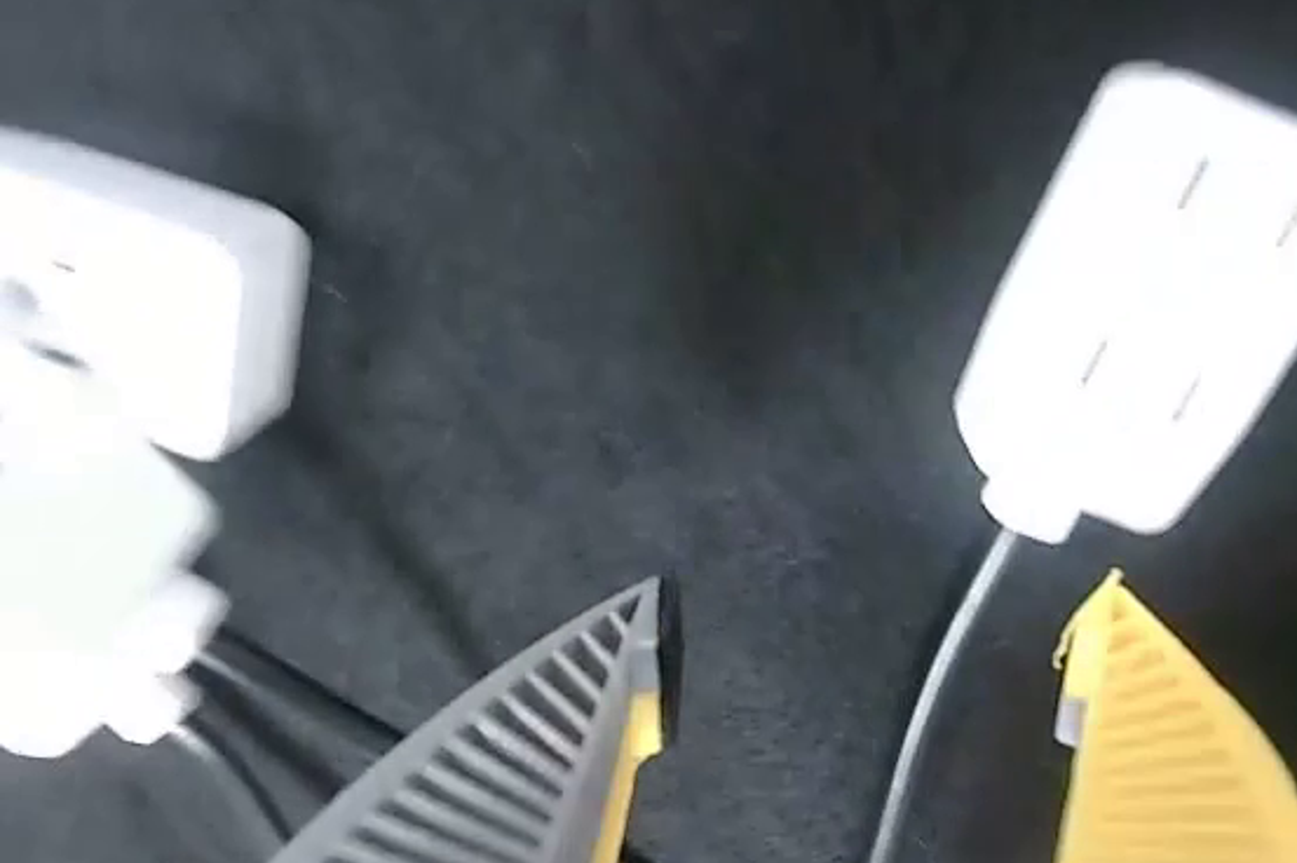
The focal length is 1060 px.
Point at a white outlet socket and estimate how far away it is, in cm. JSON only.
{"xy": [1173, 334], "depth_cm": 11.8}
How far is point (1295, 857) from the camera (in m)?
0.084
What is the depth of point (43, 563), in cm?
13.6
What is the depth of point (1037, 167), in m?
0.134
